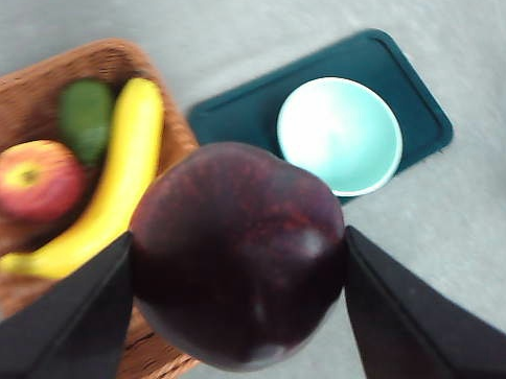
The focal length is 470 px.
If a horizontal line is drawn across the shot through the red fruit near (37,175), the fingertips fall below it.
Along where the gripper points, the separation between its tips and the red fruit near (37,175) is 24.7 centimeters.
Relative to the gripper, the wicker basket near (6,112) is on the left.
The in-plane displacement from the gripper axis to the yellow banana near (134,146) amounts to 9.5 centimeters left and 9.0 centimeters down.
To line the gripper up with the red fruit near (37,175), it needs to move 16.8 centimeters left.
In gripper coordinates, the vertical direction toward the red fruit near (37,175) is down.
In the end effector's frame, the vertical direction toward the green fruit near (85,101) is down.
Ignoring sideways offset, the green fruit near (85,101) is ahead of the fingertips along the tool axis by 30.4 centimeters.
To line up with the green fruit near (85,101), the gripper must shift left.
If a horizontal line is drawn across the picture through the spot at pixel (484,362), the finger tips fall above it.
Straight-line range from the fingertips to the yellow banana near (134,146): 30.9 centimeters.
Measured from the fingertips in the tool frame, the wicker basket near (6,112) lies 22.0 centimeters left, 7.1 centimeters down and 31.9 centimeters forward.
